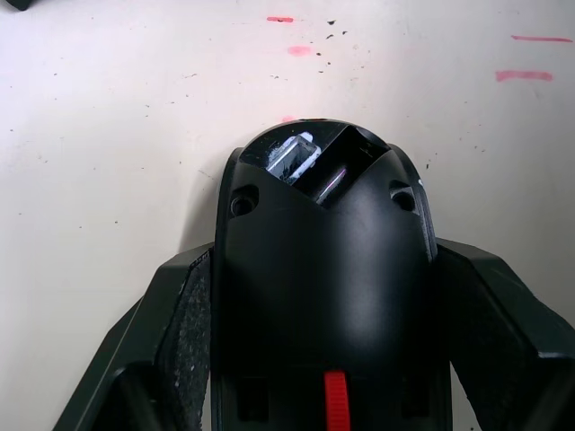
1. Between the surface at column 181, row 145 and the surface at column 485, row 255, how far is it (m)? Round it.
Around 0.10m
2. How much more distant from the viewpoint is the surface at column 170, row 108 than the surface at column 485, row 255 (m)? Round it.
Around 0.05m
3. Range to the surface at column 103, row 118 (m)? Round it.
Around 0.13m
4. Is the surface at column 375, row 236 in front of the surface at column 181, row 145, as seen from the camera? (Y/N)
Y
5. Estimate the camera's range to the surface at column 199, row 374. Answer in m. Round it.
Around 0.07m
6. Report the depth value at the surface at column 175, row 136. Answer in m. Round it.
Around 0.12m
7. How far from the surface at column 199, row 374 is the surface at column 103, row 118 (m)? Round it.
Around 0.10m
